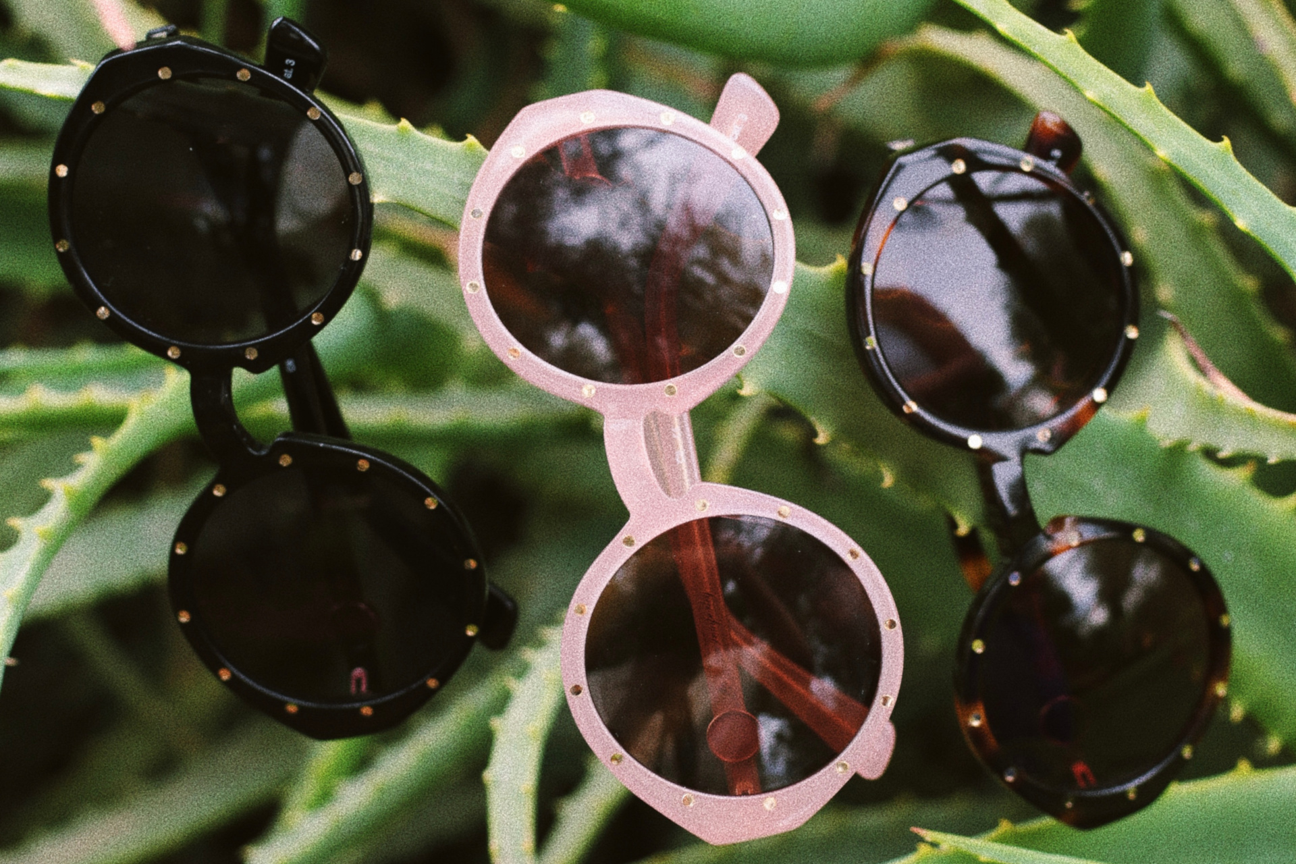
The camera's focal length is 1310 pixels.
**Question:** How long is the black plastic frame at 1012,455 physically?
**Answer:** 0.131 meters.

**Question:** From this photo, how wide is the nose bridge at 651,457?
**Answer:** 0.016 meters.

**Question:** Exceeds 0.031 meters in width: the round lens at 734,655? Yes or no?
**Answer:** Yes.

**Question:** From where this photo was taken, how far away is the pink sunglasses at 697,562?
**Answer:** 0.244 meters.

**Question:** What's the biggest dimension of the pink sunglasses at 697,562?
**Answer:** 0.141 meters.

